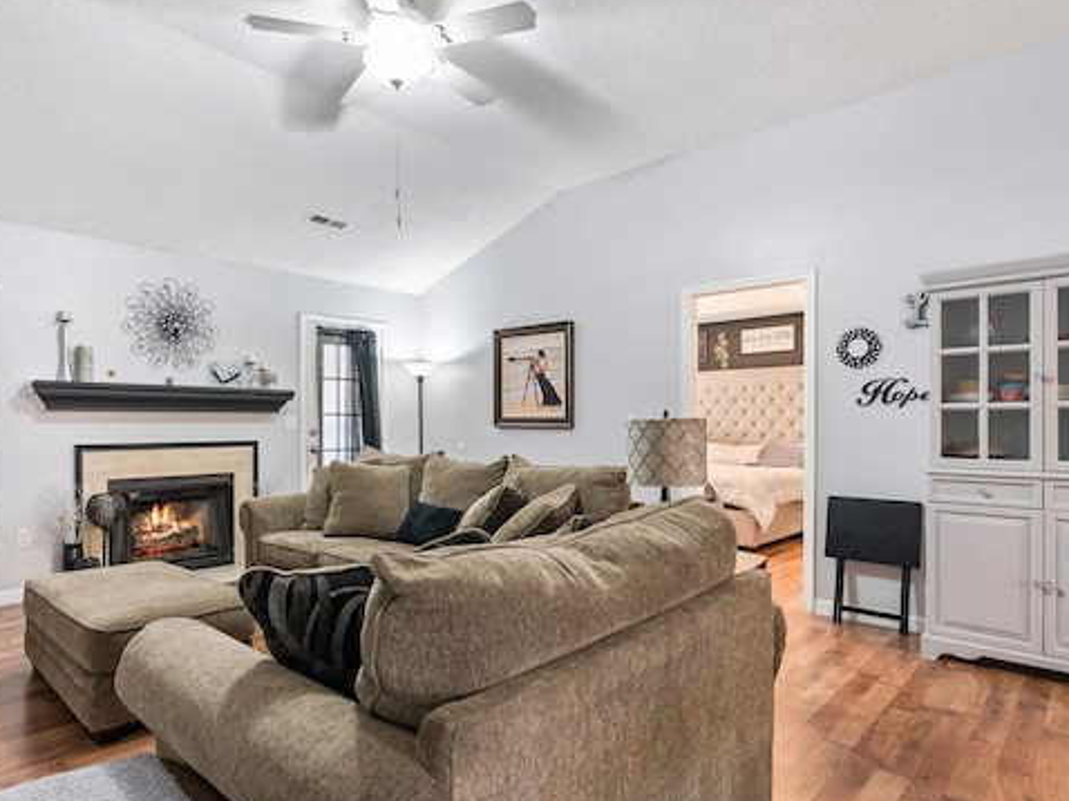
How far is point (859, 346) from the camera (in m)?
3.754
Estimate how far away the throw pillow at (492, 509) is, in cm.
305.4
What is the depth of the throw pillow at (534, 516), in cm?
255.3
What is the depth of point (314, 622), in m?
1.185
